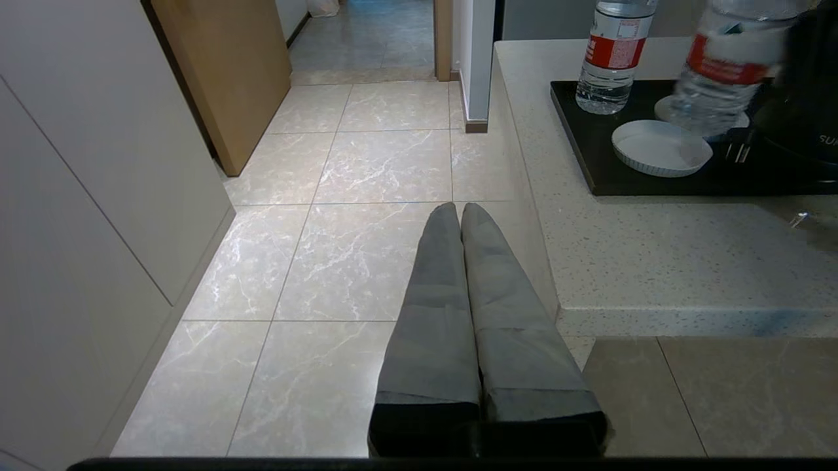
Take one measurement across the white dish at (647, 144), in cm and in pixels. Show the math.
Real span: about 10.0 cm
Edges: (614, 132), (702, 165)
Apparent span = sqrt((702 - 614)^2 + (165 - 132)^2) = 94 px
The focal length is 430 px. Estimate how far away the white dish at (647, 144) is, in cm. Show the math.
Depth = focal length * real span / apparent span = 430 * 10.0 / 94 = 45.7 cm
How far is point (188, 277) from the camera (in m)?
1.46
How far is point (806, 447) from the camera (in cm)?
103.6
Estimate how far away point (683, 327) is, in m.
0.35
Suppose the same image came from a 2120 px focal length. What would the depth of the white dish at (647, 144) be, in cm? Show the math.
Depth = focal length * real span / apparent span = 2120 * 10.0 / 94 = 225.5 cm
